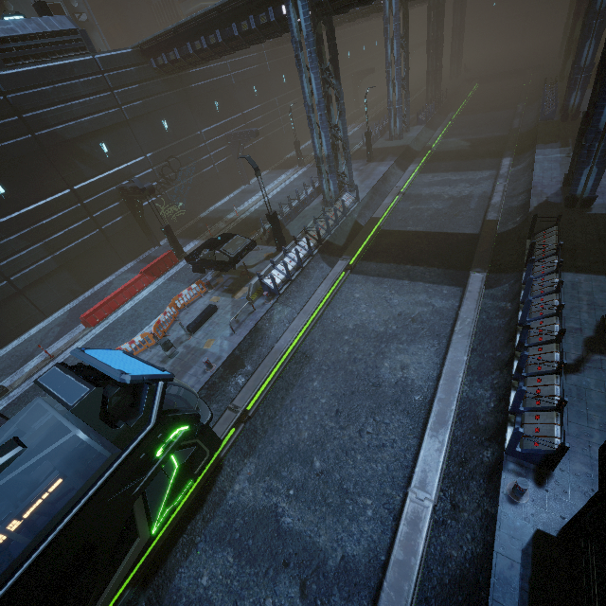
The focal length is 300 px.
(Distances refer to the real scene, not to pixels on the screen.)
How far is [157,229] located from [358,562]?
82.4ft

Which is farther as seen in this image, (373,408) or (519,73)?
(519,73)

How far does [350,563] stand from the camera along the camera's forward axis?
7766mm

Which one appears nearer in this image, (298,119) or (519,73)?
(298,119)

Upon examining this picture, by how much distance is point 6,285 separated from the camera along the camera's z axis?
1752 cm

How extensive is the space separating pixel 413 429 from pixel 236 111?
3178 centimetres

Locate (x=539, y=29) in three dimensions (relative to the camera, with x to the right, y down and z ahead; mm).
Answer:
(46635, -53925, 59812)

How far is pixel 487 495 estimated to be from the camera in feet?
25.0

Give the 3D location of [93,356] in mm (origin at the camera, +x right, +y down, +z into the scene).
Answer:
(-5167, 1318, 7465)

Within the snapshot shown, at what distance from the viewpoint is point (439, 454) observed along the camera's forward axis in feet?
27.9

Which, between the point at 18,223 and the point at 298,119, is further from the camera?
the point at 298,119

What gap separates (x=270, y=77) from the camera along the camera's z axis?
32625 mm

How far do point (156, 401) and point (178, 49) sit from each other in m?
23.6

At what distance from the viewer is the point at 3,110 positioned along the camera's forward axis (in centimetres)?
1627

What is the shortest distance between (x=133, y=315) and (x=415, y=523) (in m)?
16.5

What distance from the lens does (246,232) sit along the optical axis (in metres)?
22.4

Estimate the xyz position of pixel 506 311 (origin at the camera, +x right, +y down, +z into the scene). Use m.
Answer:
(8.08, 0.32, 12.05)

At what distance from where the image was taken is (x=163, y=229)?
792 inches

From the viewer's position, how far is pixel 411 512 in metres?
7.68

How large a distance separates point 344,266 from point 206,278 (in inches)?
329

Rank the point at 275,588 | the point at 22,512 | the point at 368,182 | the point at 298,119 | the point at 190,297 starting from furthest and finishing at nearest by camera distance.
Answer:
the point at 298,119 > the point at 368,182 > the point at 190,297 > the point at 275,588 > the point at 22,512

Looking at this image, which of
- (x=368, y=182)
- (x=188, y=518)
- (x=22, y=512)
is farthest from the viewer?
(x=368, y=182)

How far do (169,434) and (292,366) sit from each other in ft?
20.5
